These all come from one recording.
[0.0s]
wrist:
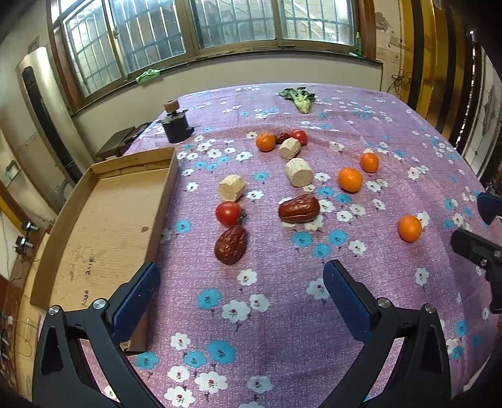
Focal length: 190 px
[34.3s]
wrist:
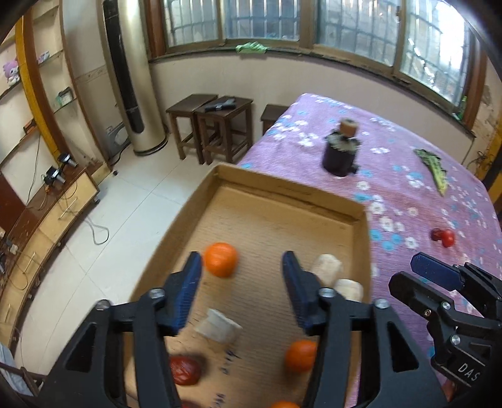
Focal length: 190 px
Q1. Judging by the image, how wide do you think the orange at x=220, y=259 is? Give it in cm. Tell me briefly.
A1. roughly 3.5 cm

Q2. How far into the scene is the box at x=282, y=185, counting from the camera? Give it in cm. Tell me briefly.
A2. Looks like 23.1 cm.

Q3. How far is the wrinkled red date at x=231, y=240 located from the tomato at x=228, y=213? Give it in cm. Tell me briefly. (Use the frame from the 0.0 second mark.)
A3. Around 3.3 cm, point to point.

